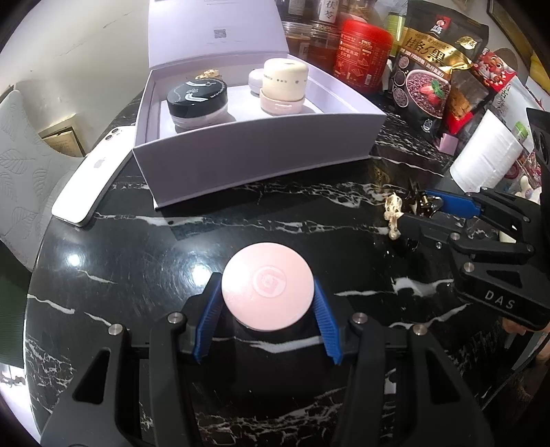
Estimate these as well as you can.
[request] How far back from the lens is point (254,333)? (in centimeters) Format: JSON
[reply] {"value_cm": 11.2}
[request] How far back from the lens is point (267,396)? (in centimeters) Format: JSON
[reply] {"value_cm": 9.0}
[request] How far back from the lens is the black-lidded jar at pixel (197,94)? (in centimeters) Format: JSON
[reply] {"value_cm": 17.9}
